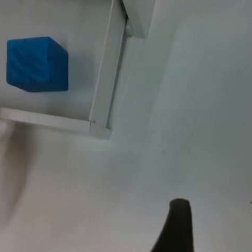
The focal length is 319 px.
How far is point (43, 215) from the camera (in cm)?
37.5
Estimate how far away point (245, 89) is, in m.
0.389
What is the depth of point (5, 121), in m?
0.408
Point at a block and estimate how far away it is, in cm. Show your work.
Location: (36, 64)
Edges: (6, 64), (67, 64)
Size in the image = 67 - 6 = 61 px
Actual size: about 6.8 cm
Depth = focal length * actual size / size in the image = 319 * 6.8 / 61 = 35.6 cm
